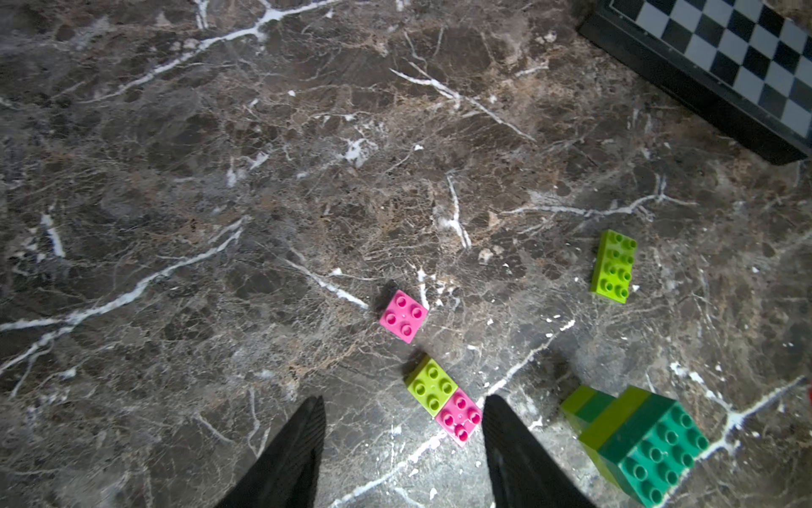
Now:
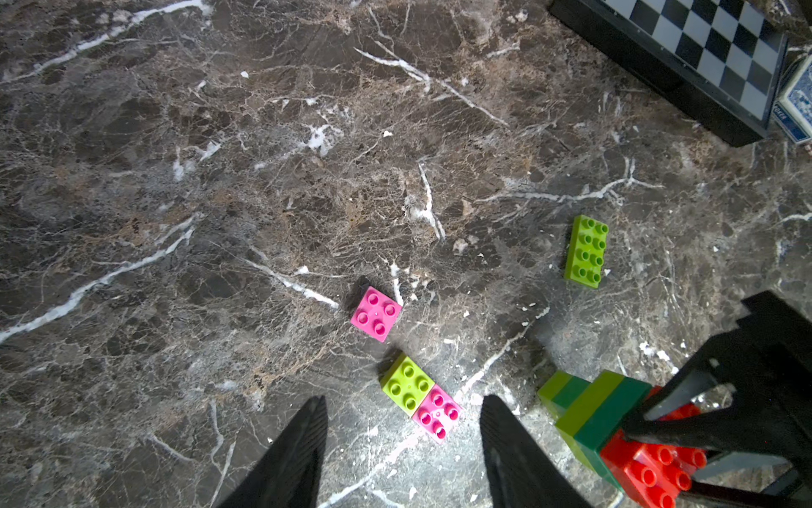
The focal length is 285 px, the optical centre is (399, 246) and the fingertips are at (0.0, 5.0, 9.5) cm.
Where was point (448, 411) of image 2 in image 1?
[470, 415]
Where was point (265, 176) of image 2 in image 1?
[306, 184]
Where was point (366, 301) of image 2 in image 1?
[395, 303]
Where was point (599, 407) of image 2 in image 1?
[625, 422]
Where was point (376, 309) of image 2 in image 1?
[404, 311]
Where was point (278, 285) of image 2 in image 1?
[314, 285]
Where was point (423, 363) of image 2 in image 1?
[447, 366]
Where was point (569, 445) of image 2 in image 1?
[593, 460]
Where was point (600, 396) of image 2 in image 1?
[625, 411]
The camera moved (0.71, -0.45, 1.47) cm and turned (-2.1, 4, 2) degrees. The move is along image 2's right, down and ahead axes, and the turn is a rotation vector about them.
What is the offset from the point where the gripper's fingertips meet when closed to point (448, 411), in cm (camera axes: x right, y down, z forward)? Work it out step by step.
Match in image 1: (470, 415)
Lens distortion: small, but non-square pixels can throw off triangulation
Depth by eye ≈ 22.6 cm
Right of the camera ≈ 3.9 cm
Down from the camera ≈ 12.2 cm
Offset = (right, down, depth) − fingertips = (3.9, 12.2, 22.6) − (0.0, 5.0, 9.5) = (3.9, 7.2, 13.1) cm
Would closing now pinch that exact spot? no
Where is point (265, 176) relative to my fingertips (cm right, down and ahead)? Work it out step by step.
Match in image 1: (306, 184)
Lens distortion: small
With the camera's turn undone = (306, 184) rotated by (2.1, -4, -2) degrees = (280, 175)
Shift in x = 280 − 265 = 15 px
Pixels from centre = 280 − 399 = -119 px
Depth = (focal length × move right − pixels from centre × move ahead) / shift = (285 × 0.71 − (-119) × 1.47) / 15 = (202.35 − (-174.93)) / 15 = 377.28 / 15 = 25.2 cm
Right of the camera ≈ -11.7 cm
Down from the camera ≈ -5.8 cm
Offset = (right, down, depth) − fingertips = (-11.7, -5.8, 25.2) − (0.0, 5.0, 9.5) = (-11.7, -10.8, 15.7) cm
Would closing now pinch that exact spot? no
